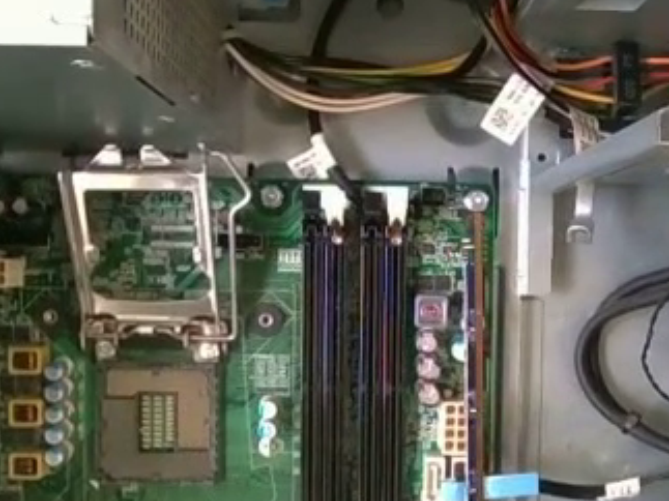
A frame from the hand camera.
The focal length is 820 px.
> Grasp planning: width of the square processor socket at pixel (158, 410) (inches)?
1.6 inches, roughly.
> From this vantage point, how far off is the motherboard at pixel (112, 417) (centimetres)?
Maybe 28.5 centimetres.
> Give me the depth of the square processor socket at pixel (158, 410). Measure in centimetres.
Approximately 28.8 centimetres.
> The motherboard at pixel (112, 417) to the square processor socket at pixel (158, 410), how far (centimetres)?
About 1.6 centimetres, straight-line.
